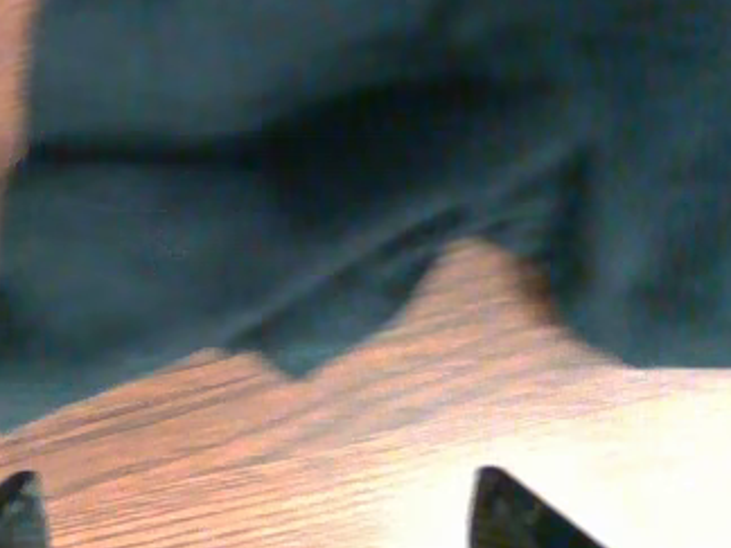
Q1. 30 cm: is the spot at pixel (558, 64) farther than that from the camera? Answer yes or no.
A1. no

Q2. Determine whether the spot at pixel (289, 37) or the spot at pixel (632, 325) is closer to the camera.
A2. spot at pixel (289, 37)

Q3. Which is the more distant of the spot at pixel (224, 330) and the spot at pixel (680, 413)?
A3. spot at pixel (680, 413)

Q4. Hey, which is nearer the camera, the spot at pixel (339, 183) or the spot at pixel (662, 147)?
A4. spot at pixel (339, 183)

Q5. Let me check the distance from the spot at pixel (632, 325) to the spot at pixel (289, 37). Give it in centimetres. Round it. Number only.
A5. 12

